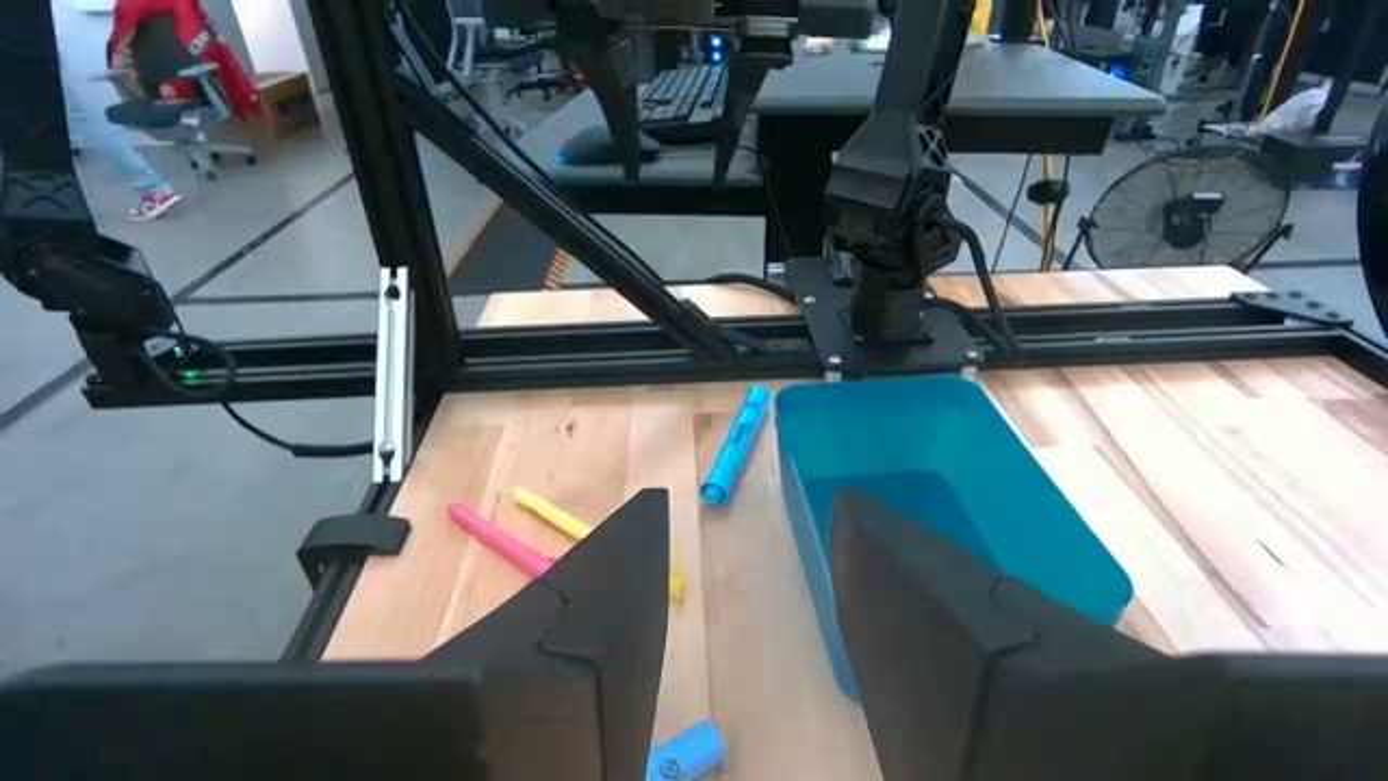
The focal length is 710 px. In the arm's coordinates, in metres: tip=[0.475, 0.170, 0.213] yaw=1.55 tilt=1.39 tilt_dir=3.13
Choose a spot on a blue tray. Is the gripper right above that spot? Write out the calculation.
Blue tray: at (907, 441)
Spot straight below the gripper: below the picture
Error right in the picture ~ 0.120 m
Error up in the picture ~ 0.289 m
Picture right, in the arm's axes = (cos(yaw), sin(yaw)) = (cos(1.55), sin(1.55)) = (0.021, 1.000)
Picture up, in the arm's axes = (-sin(yaw), cos(yaw)) = (-1.000, 0.021)
Move = error right * picture right + error up * picture up = 0.120 * (0.021, 1.000) + 0.289 * (-1.000, 0.021) = (-0.286, 0.126) m
New position = tip + move = (0.475, 0.170) + (-0.286, 0.126) = (0.189, 0.296) m
Distance to move = sqrt((-0.286)**2 + 0.126**2) = 0.313 m
Lined up (within 0.02 m)? 0.313 >= 0.02, so no
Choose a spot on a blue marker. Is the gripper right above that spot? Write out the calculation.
Blue marker: at (721, 480)
Spot straight below the gripper: below the picture
Error right in the picture ~ -0.001 m
Error up in the picture ~ 0.267 m
Picture right, in the arm's axes = (cos(yaw), sin(yaw)) = (cos(1.55), sin(1.55)) = (0.021, 1.000)
Picture up, in the arm's axes = (-sin(yaw), cos(yaw)) = (-1.000, 0.021)
Move = error right * picture right + error up * picture up = -0.001 * (0.021, 1.000) + 0.267 * (-1.000, 0.021) = (-0.267, 0.005) m
New position = tip + move = (0.475, 0.170) + (-0.267, 0.005) = (0.208, 0.175) m
Distance to move = sqrt((-0.267)**2 + 0.005**2) = 0.267 m
Lined up (within 0.02 m)? 0.267 >= 0.02, so no
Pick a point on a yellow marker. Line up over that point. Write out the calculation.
Yellow marker: at (556, 517)
Spot straight below the gripper: below the picture
Error right in the picture ~ -0.101 m
Error up in the picture ~ 0.244 m
Picture right, in the arm's axes = (cos(yaw), sin(yaw)) = (cos(1.55), sin(1.55)) = (0.021, 1.000)
Picture up, in the arm's axes = (-sin(yaw), cos(yaw)) = (-1.000, 0.021)
Move = error right * picture right + error up * picture up = -0.101 * (0.021, 1.000) + 0.244 * (-1.000, 0.021) = (-0.246, -0.096) m
New position = tip + move = (0.475, 0.170) + (-0.246, -0.096) = (0.229, 0.074) m
Distance to move = sqrt((-0.246)**2 + (-0.096)**2) = 0.264 m
Already lined up (within 0.02 m)? 0.264 >= 0.02, so no
